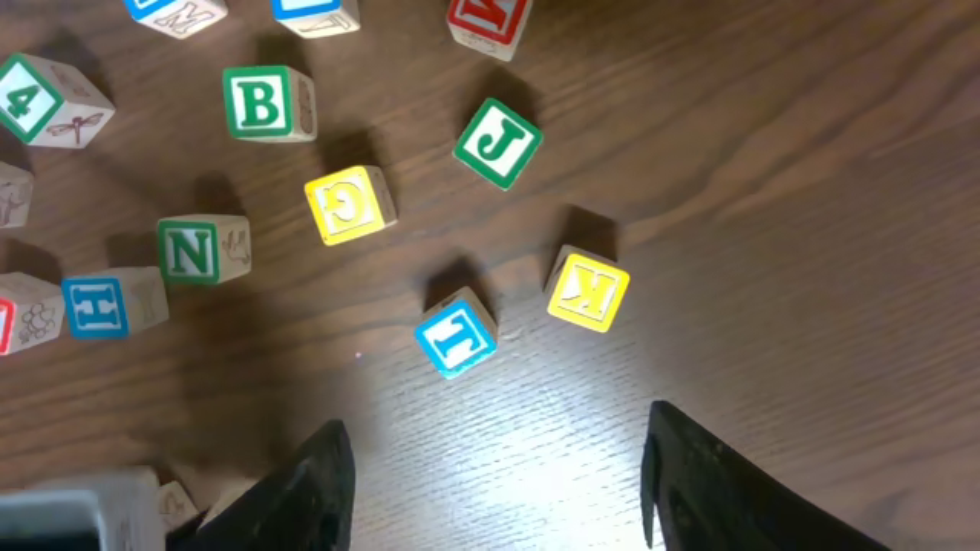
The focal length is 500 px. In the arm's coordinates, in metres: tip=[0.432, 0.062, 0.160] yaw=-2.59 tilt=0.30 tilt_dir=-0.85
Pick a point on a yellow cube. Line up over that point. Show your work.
Yellow cube: pixel (348, 196)
Spot straight below the gripper: (503, 296)
Offset right in the picture ≈ -0.070 m
Offset up in the picture ≈ 0.051 m
Picture right, in the arm's axes = (cos(yaw), sin(yaw)) = (cos(-2.59), sin(-2.59)) = (-0.852, -0.524)
Picture up, in the arm's axes = (-sin(yaw), cos(yaw)) = (0.524, -0.852)
Move = offset right × picture right + offset up × picture up = -0.070 × (-0.852, -0.524) + 0.051 × (0.524, -0.852) = (0.086, -0.007) m
Goal = tip + move = (0.432, 0.062) + (0.086, -0.007) = (0.518, 0.055) m
Length of the move = √(0.086² + (-0.007)²) = 0.086 m
Lined up before moving (within 0.02 m)? 0.086 ≥ 0.02, so no
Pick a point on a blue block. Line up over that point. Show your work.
Blue block: pixel (94, 293)
Spot straight below the gripper: (503, 296)
Offset right in the picture ≈ -0.197 m
Offset up in the picture ≈ 0.005 m
Picture right, in the arm's axes = (cos(yaw), sin(yaw)) = (cos(-2.59), sin(-2.59)) = (-0.852, -0.524)
Picture up, in the arm's axes = (-sin(yaw), cos(yaw)) = (0.524, -0.852)
Move = offset right × picture right + offset up × picture up = -0.197 × (-0.852, -0.524) + 0.005 × (0.524, -0.852) = (0.170, 0.099) m
Goal = tip + move = (0.432, 0.062) + (0.170, 0.099) = (0.602, 0.161) m
Length of the move = √(0.170² + 0.099²) = 0.197 m
Lined up before moving (within 0.02 m)? 0.197 ≥ 0.02, so no
